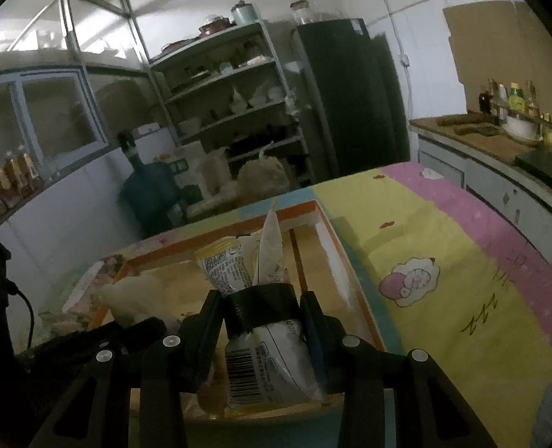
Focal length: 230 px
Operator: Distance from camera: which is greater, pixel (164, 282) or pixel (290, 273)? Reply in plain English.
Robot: pixel (164, 282)
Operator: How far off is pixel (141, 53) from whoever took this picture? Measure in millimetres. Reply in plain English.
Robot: Estimated at 1484 mm.
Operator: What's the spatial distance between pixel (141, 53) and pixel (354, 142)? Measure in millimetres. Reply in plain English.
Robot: approx 2131 mm
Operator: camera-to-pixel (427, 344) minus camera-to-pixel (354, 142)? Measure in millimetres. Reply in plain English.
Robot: I'd say -1584 mm.
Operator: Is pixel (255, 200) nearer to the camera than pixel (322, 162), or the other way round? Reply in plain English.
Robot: Pixel (255, 200), I think.
